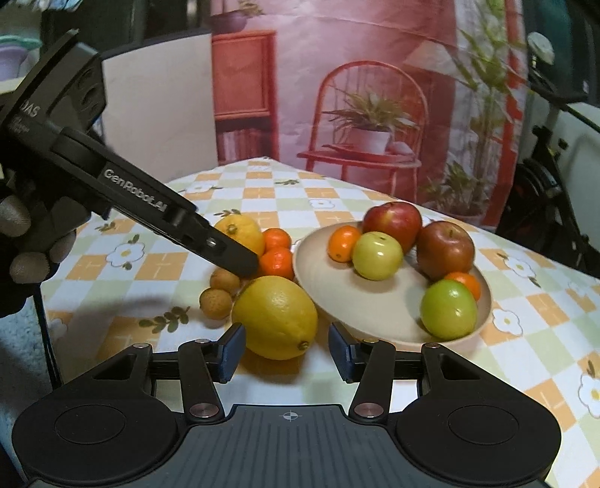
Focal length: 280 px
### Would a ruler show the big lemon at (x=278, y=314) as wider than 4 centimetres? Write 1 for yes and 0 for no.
1

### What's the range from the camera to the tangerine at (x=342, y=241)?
29.0 centimetres

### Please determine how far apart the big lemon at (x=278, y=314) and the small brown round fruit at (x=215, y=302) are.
7.3 centimetres

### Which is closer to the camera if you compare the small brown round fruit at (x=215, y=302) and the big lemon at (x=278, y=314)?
The big lemon

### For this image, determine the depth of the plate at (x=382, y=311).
24.3 centimetres

